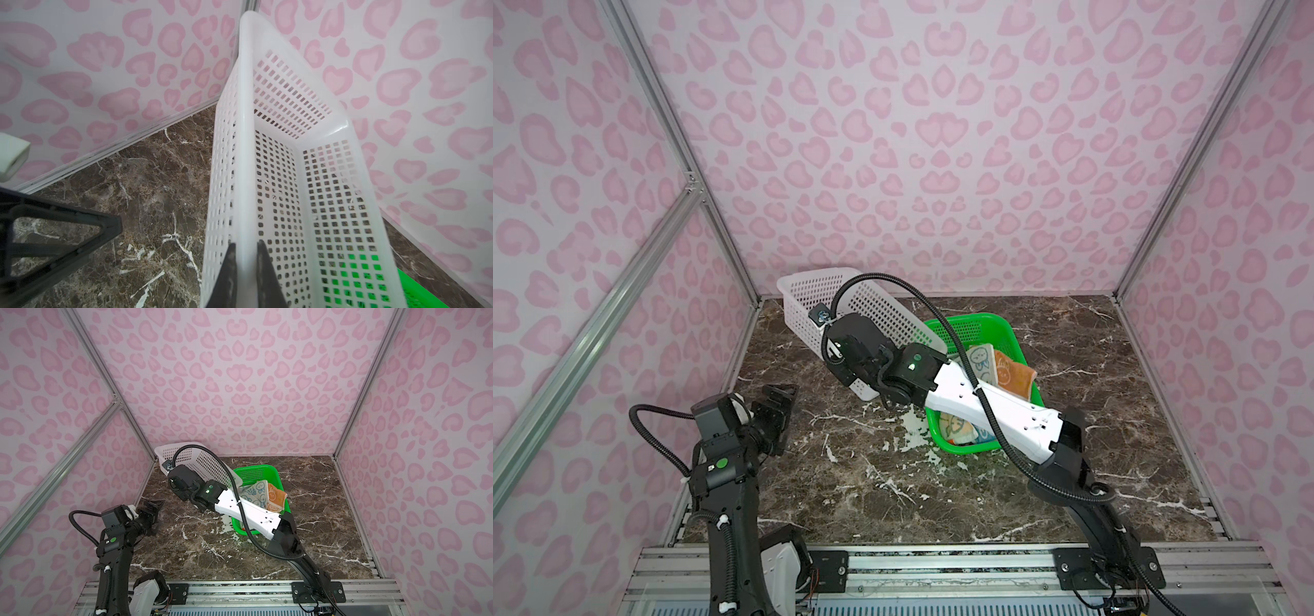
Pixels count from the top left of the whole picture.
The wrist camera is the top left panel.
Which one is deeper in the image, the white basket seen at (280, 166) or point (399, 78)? point (399, 78)
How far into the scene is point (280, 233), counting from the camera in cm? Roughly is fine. 21 cm
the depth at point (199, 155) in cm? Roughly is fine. 45 cm
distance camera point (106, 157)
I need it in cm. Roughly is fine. 40 cm
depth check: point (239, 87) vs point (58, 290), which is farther point (58, 290)
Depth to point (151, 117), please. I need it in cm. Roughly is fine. 50 cm
